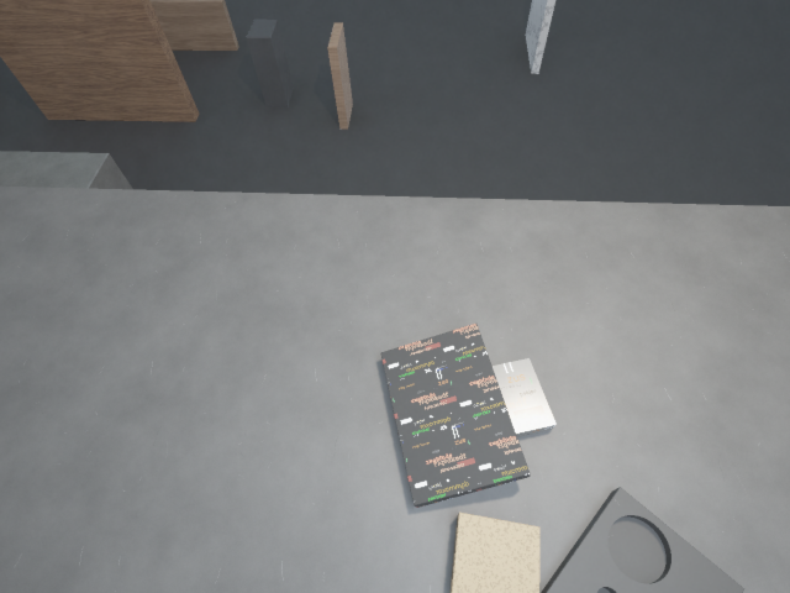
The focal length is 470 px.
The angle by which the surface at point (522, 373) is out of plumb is 90 deg.
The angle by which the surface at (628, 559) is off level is 0 deg.
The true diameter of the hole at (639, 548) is 2 in.
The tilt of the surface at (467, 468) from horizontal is 12 deg.
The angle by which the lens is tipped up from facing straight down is 33 deg.
